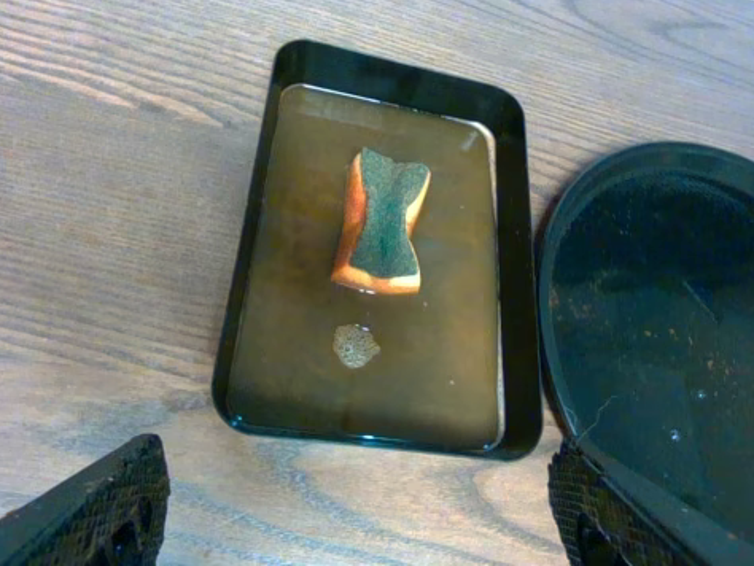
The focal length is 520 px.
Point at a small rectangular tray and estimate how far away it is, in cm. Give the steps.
Position in the image: (318, 65)
Opposite edges: (242, 233), (532, 263)
Span in the image = √((532 − 242)² + (263 − 233)²) = 292 px
Physical span ≈ 19.0 cm
Distance from the camera = focal length × physical span / span in the image = 520 × 19.0 / 292 = 33.8 cm
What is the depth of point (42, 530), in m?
0.06
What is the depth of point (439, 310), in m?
0.35
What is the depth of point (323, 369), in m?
0.31
